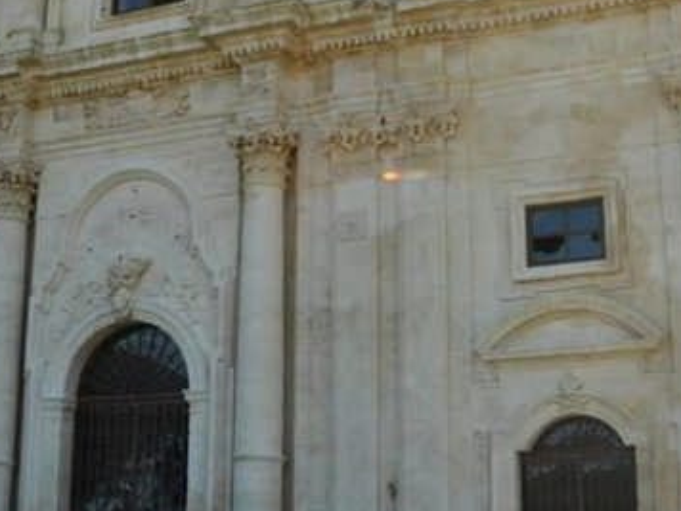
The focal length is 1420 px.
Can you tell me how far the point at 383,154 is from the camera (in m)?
18.0

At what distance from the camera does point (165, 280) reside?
62.7 ft

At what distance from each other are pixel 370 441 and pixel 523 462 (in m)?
1.85

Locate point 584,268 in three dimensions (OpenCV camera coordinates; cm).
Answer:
(283, 15, 1664)

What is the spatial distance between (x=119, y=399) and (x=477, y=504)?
5481 millimetres

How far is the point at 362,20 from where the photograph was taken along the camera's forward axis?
18255mm

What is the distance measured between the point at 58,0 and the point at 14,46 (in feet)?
3.48

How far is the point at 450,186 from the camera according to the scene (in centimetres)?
1763

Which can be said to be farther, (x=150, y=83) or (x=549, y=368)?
(x=150, y=83)

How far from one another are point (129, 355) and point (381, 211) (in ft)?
14.1

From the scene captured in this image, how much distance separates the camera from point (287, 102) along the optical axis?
61.7 feet

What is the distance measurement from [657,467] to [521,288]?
2.62m

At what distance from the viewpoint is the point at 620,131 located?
16.9 m

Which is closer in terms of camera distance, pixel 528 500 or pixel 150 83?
pixel 528 500

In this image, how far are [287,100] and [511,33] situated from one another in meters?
3.12

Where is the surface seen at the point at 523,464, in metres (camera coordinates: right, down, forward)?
(2.10, 2.40, 16.66)

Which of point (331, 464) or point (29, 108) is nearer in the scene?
point (331, 464)

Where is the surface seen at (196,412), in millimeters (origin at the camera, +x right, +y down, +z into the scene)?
(-1871, 2025, 18426)

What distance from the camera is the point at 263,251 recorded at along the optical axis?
1820 centimetres

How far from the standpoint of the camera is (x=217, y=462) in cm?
1803

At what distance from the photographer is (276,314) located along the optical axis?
18.0 metres
